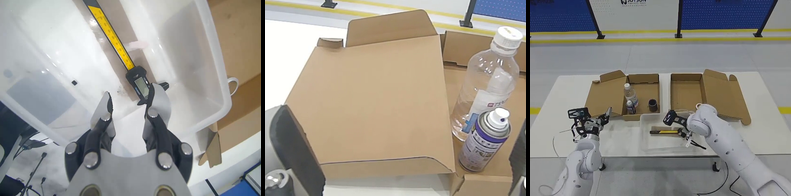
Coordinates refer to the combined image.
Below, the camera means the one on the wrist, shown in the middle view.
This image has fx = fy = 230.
[INFO] width (the spray can at <486, 141>): 41 mm.
